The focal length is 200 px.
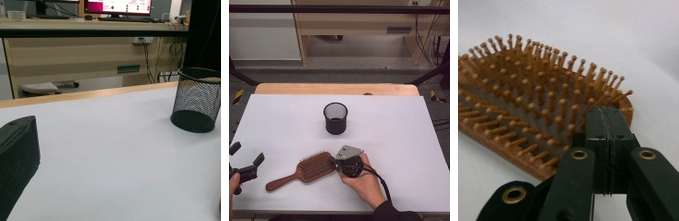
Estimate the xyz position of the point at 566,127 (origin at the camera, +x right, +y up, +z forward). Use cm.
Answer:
(-0.1, -0.9, 11.1)

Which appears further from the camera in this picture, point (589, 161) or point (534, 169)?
point (534, 169)

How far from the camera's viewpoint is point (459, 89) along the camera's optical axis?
0.13 m

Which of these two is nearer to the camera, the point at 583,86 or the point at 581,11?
the point at 583,86

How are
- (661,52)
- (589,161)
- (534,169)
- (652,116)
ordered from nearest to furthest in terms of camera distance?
(589,161)
(534,169)
(652,116)
(661,52)

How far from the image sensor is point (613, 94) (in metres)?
0.13

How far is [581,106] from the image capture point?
124mm

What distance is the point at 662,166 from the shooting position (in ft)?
0.20

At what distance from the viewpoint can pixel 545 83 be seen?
0.441 ft

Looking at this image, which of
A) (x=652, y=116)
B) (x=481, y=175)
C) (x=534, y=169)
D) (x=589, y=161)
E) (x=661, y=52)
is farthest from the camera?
(x=661, y=52)

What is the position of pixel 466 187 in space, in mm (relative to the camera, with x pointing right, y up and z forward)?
(-59, -45, 122)

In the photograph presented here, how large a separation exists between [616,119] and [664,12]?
8.88 inches

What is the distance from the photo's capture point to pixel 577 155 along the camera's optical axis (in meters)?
0.07

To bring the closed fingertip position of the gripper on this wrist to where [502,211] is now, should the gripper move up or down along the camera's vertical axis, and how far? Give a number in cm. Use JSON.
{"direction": "down", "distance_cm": 1.9}

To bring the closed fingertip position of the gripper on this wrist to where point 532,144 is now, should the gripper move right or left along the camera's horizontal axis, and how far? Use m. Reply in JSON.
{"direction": "left", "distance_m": 0.036}

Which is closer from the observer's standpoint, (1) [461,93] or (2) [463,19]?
(1) [461,93]

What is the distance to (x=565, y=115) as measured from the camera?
11.7cm

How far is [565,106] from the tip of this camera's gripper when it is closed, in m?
0.02

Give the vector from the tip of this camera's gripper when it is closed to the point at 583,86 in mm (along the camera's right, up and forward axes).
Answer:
(-8, 22, 20)

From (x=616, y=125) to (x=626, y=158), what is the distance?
0.01 meters

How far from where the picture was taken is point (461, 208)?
0.377 feet

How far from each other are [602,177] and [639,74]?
0.422 feet

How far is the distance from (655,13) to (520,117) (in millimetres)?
226

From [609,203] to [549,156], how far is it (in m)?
0.05

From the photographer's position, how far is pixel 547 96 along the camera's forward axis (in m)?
0.13

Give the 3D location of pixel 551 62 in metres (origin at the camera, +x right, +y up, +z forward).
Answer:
(-0.011, 0.033, 0.140)

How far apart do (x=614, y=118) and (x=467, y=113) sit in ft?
0.27
